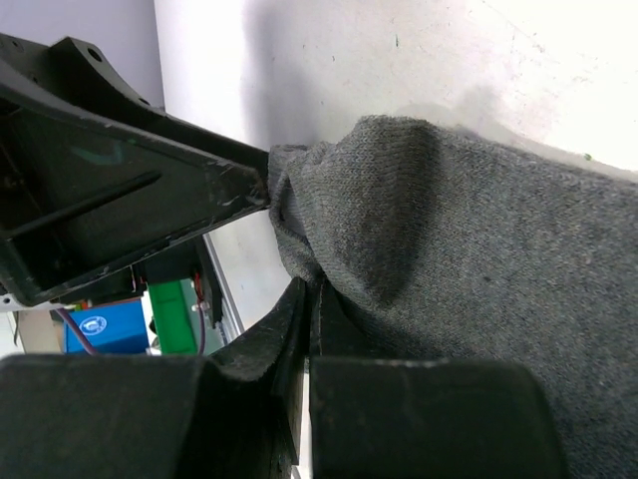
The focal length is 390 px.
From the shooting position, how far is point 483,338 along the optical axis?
90mm

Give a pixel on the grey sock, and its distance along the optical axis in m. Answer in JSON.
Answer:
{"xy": [478, 249], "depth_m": 0.087}

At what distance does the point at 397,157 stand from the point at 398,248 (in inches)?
0.96

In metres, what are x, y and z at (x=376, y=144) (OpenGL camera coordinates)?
(0.011, 0.022, -0.091)

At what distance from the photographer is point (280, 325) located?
95mm

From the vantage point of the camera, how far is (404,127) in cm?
9.0

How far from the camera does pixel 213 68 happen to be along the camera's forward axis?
283mm

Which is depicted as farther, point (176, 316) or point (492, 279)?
point (176, 316)

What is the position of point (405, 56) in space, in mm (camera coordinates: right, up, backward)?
(20, 47, -101)

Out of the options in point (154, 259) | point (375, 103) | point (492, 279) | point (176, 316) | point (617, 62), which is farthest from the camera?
point (176, 316)

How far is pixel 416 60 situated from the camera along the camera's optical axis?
97 millimetres

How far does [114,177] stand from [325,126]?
0.249ft

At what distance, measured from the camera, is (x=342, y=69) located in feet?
0.423

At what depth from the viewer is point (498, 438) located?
30mm

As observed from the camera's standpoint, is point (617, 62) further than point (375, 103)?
No

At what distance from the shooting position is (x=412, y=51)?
9.8cm

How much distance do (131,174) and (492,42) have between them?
0.114m
